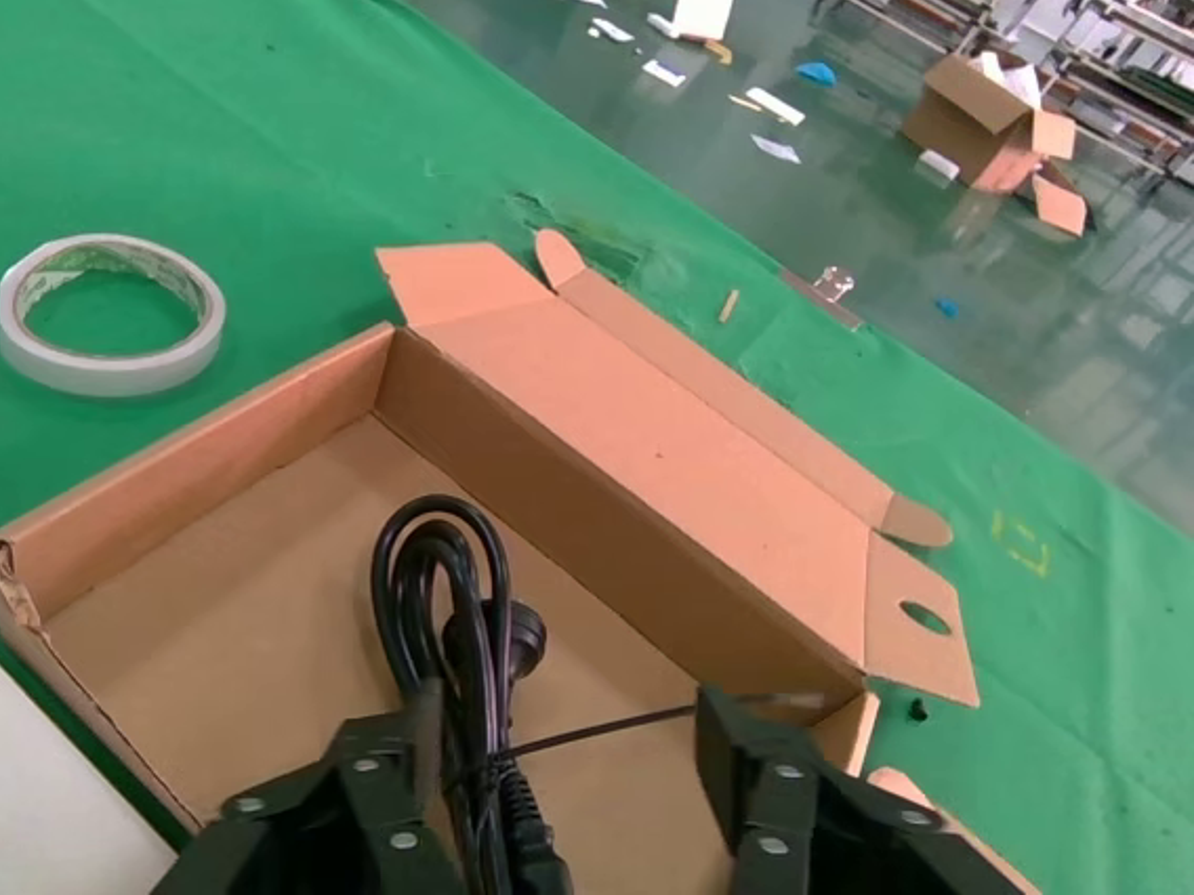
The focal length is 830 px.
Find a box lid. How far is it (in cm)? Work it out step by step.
Pixel: (780, 543)
Edge pixels: (391, 250), (976, 690)
Size in the image = √((976 − 391)² + (690 − 250)²) = 732 px
True size ≈ 32.0 cm
Distance = focal length × true size ÷ size in the image = 830 × 32.0 ÷ 732 = 36.3 cm
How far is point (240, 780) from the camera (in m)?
0.250
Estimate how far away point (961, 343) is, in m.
2.625
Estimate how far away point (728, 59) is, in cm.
392.6
